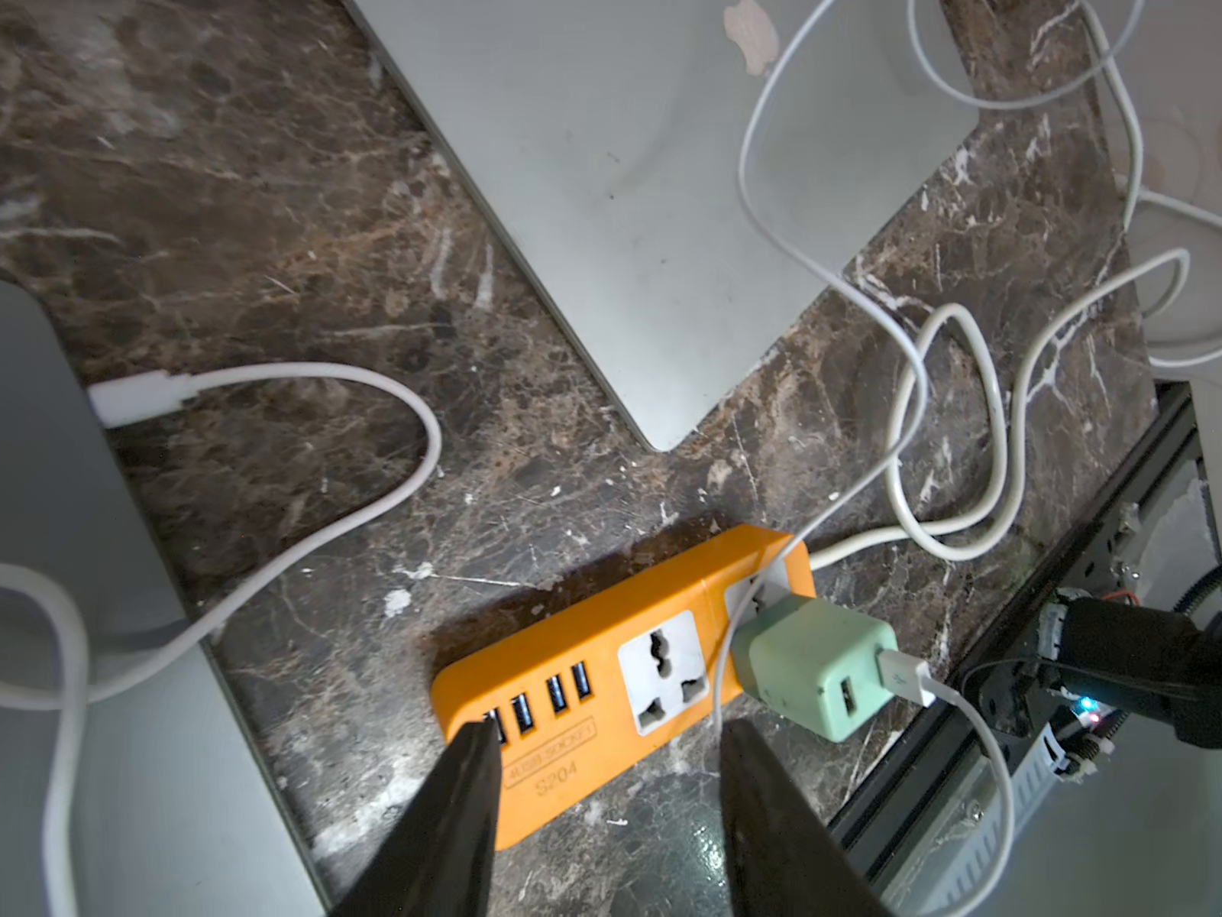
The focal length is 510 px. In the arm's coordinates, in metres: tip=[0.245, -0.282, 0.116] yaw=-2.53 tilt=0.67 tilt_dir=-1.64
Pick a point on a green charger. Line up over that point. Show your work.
Green charger: at (806, 651)
Going straight down, the gripper lands at: (475, 613)
Error right in the image ≈ 0.100 m
Error up in the image ≈ -0.009 m
Image right, in the arm's axes = (cos(yaw), sin(yaw)) = (cos(-2.53), sin(-2.53)) = (-0.819, -0.574)
Image up, in the arm's axes = (-sin(yaw), cos(yaw)) = (0.574, -0.819)
Move = error right × image right + error up × image up = 0.100 × (-0.819, -0.574) + (-0.009) × (0.574, -0.819) = (-0.087, -0.050) m
Goal = tip + move = (0.245, -0.282) + (-0.087, -0.050) = (0.158, -0.332) m
Distance to move = √((-0.087)² + (-0.050)²) = 0.100 m
Lined up already (within 0.02 m)? 0.100 ≥ 0.02, so no
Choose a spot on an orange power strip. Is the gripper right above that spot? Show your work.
Orange power strip: at (598, 682)
Going straight down, the gripper lands at: (475, 613)
Error right in the image ≈ 0.036 m
Error up in the image ≈ -0.019 m
Image right, in the arm's axes = (cos(yaw), sin(yaw)) = (cos(-2.53), sin(-2.53)) = (-0.819, -0.574)
Image up, in the arm's axes = (-sin(yaw), cos(yaw)) = (0.574, -0.819)
Move = error right × image right + error up × image up = 0.036 × (-0.819, -0.574) + (-0.019) × (0.574, -0.819) = (-0.040, -0.005) m
Goal = tip + move = (0.245, -0.282) + (-0.040, -0.005) = (0.205, -0.287) m
Distance to move = √((-0.040)² + (-0.005)²) = 0.040 m
Lined up (within 0.02 m)? 0.040 ≥ 0.02, so no
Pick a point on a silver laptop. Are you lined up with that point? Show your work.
Silver laptop: at (588, 103)
Going straight down, the gripper lands at: (475, 613)
Error right in the image ≈ 0.037 m
Error up in the image ≈ 0.180 m
Image right, in the arm's axes = (cos(yaw), sin(yaw)) = (cos(-2.53), sin(-2.53)) = (-0.819, -0.574)
Image up, in the arm's axes = (-sin(yaw), cos(yaw)) = (0.574, -0.819)
Move = error right × image right + error up × image up = 0.037 × (-0.819, -0.574) + 0.180 × (0.574, -0.819) = (0.073, -0.169) m
Goal = tip + move = (0.245, -0.282) + (0.073, -0.169) = (0.318, -0.451) m
Distance to move = √(0.073² + (-0.169)²) = 0.184 m
Lined up (within 0.02 m)? 0.184 ≥ 0.02, so no
